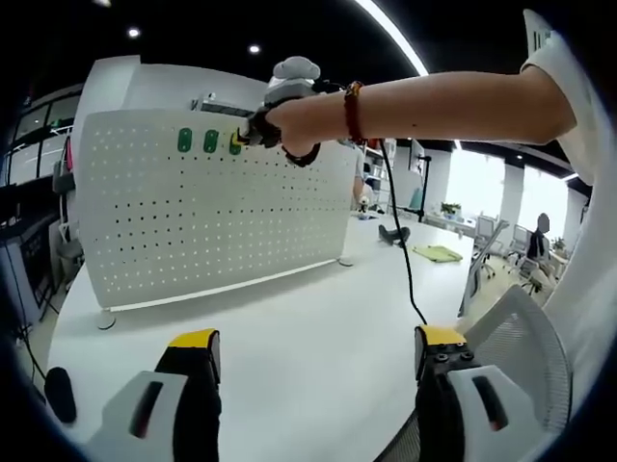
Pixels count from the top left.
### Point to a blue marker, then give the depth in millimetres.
not in this picture

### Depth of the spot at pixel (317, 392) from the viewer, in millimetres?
212 mm

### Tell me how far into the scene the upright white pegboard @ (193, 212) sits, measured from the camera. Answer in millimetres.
331 mm

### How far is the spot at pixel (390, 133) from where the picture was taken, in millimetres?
151 mm

